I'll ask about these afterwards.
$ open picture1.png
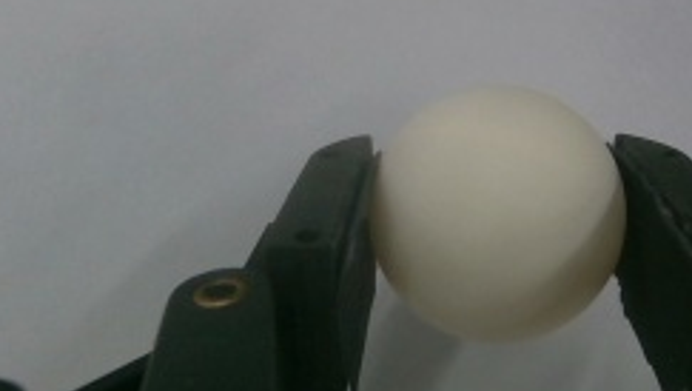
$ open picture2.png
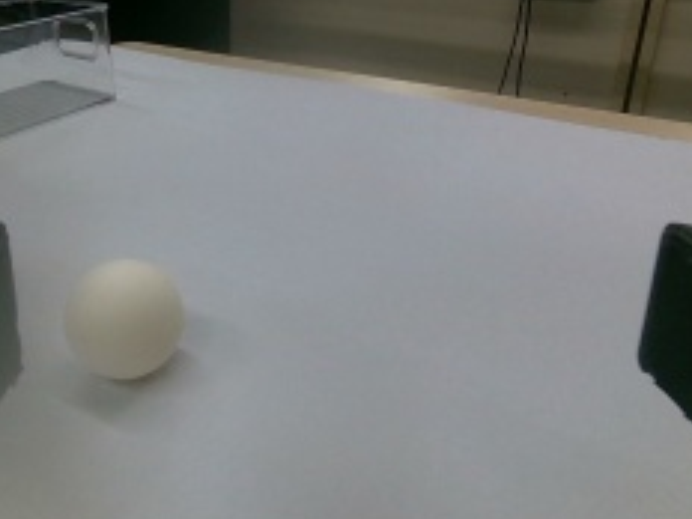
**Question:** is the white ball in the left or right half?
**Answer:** Left.

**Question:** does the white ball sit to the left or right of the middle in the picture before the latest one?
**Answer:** Right.

